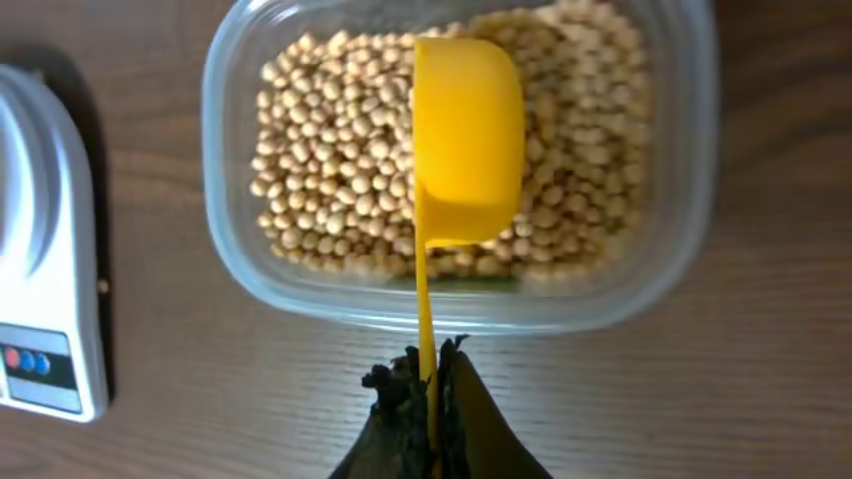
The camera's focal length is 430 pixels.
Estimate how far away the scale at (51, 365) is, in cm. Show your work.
Actual size: about 20.1 cm
Edge pixels: (53, 95), (53, 415)
Apparent size = 415 - 95 = 320 px
Distance = focal length * actual size / apparent size = 430 * 20.1 / 320 = 27.0 cm
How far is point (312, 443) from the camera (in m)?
0.238
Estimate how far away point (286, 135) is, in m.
0.166
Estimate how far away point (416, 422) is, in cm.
7.0
